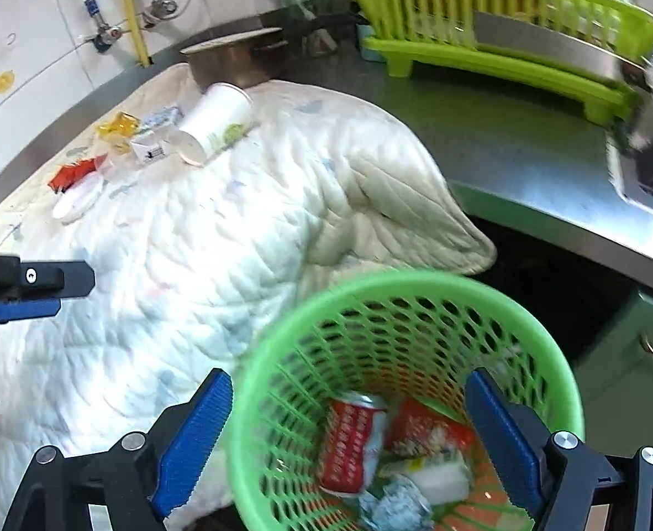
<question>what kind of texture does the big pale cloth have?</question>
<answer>it has a quilted, puffy texture with stitched lines across it.</answer>
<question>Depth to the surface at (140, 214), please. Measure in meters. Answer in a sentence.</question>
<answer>Looking through the camera, the surface at (140, 214) is about 0.323 m away.</answer>
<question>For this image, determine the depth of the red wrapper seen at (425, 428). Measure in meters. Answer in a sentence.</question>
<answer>The photo places the red wrapper seen at (425, 428) at a depth of 0.353 m.</answer>
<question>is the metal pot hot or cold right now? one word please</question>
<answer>unknown</answer>
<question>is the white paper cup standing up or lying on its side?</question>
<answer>lying on its side</answer>
